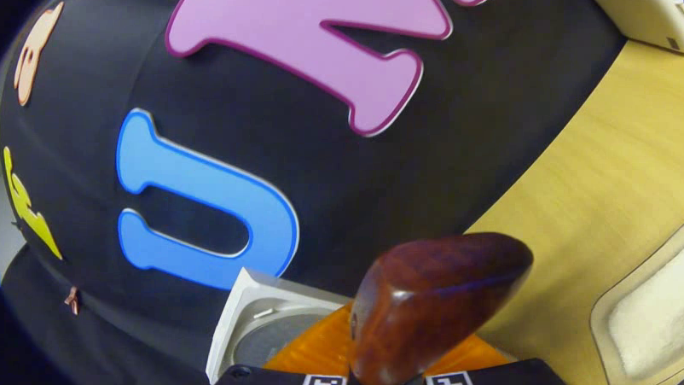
foreground pick, the wooden spoon at <428, 305> vs pixel <269, 235>: The wooden spoon at <428, 305>
camera distance pixel <477, 172> minus pixel <390, 64>: 0.132 meters
direct distance pixel <467, 131>–the wooden spoon at <428, 305>: 0.345 meters
pixel <227, 254> / pixel <269, 235> distance: 0.084 meters
farther one between pixel <382, 224> and pixel <356, 171>: Pixel <382, 224>
camera range to pixel <227, 254>: 0.382 meters
